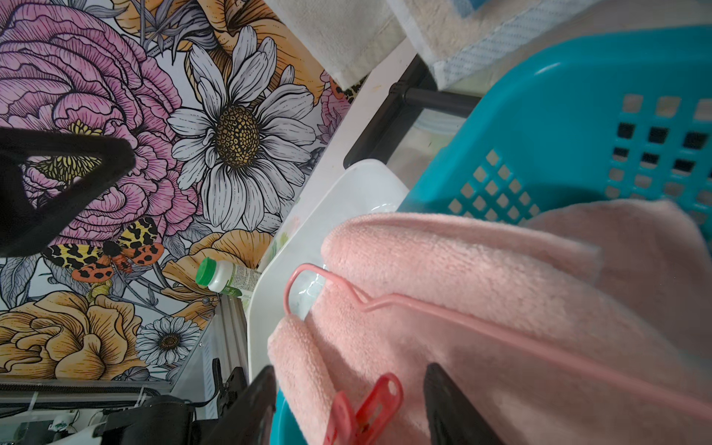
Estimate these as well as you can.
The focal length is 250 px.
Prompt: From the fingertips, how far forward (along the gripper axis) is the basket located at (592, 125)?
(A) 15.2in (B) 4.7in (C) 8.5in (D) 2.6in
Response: (D)

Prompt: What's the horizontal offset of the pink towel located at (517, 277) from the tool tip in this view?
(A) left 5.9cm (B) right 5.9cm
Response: (B)

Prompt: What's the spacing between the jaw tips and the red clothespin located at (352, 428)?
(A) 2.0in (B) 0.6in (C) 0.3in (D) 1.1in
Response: (D)

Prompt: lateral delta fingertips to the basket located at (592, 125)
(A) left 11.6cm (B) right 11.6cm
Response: (B)

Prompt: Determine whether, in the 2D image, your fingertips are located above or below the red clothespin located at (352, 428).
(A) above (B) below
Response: (A)

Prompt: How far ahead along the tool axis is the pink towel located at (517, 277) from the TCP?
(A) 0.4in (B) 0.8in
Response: (A)

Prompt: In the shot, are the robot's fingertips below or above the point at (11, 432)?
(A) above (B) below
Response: (A)

